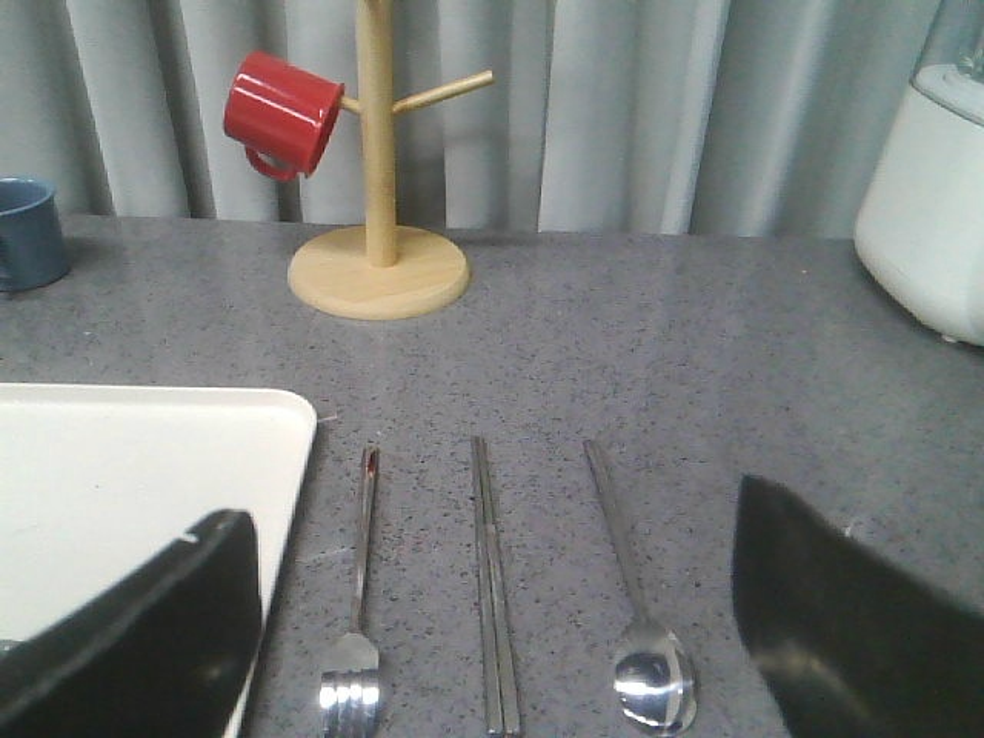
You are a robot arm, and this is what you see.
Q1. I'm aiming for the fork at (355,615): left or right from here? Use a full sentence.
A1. For alignment with the fork at (355,615), the direction of travel is left.

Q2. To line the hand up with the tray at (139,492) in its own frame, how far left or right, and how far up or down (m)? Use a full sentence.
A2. In the end effector's frame, pointing the fingers straight at the tray at (139,492) calls for a shift of 0.196 meters to the left and 0.148 meters down.

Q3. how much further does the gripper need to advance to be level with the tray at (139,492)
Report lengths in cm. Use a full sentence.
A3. The approach depth from the fingertips to the tray at (139,492) is about 26.5 centimeters.

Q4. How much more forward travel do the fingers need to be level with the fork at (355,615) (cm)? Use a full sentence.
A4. Moving straight along its axis, the tool tip reaches the level of the fork at (355,615) after 19.3 centimeters.

